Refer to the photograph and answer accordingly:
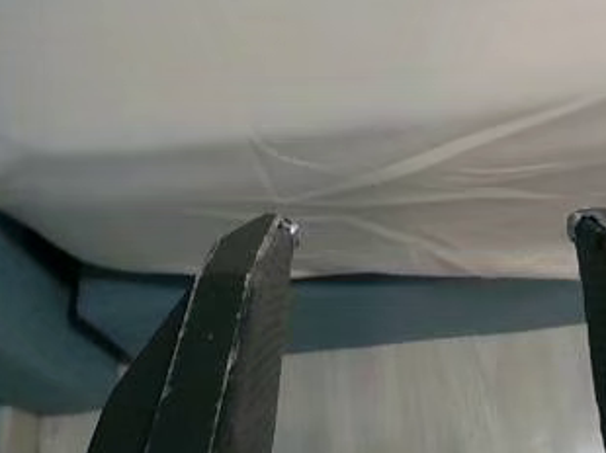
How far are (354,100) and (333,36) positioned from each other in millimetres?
44

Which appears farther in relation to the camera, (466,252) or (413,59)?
(466,252)

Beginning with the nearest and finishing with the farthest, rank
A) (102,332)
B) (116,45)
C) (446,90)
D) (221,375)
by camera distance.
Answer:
(221,375) < (446,90) < (116,45) < (102,332)

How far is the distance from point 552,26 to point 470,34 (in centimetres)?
4.5

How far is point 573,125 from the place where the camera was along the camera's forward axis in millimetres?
423

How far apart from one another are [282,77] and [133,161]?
3.98 inches

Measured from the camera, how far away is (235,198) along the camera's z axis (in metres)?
0.495

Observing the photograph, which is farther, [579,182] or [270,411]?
[579,182]

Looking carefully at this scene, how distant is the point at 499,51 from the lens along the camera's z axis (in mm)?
424

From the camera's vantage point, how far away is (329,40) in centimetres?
45.1

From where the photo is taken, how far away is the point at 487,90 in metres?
0.420

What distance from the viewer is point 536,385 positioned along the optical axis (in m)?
0.760

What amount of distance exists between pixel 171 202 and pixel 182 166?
37mm

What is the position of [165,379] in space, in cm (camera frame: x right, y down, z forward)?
(-1.3, 1.4, 8.0)

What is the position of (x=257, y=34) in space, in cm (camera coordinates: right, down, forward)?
(-2.6, -11.2, 46.4)

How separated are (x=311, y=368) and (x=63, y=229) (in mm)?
319

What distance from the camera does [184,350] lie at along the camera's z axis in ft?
0.271

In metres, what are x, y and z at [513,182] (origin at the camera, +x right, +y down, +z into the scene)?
(0.123, -0.026, 0.461)

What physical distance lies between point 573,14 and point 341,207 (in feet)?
0.580

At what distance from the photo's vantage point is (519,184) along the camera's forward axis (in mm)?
464

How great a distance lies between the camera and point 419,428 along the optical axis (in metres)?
0.758

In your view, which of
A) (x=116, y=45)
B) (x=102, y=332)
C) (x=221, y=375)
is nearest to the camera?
(x=221, y=375)

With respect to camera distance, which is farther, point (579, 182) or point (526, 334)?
point (526, 334)
